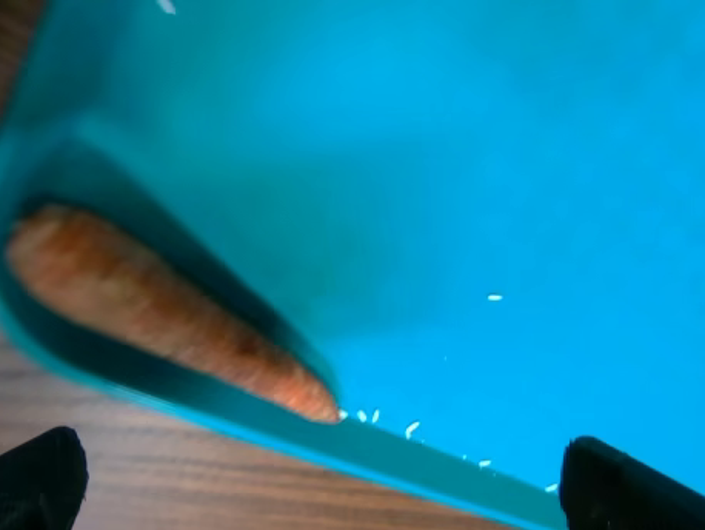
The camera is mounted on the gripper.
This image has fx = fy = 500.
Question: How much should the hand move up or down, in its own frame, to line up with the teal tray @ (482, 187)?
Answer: Up: 0.026 m.

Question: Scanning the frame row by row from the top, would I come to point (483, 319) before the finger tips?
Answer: Yes.

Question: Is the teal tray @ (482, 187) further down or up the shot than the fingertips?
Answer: Up.

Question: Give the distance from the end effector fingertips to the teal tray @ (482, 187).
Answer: 0.112 m.

